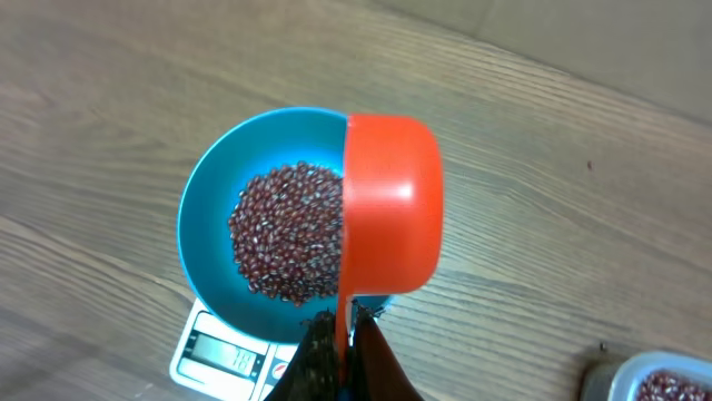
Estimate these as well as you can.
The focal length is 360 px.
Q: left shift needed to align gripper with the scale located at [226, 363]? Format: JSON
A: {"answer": true}
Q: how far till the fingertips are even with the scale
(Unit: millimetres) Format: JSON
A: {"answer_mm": 144}
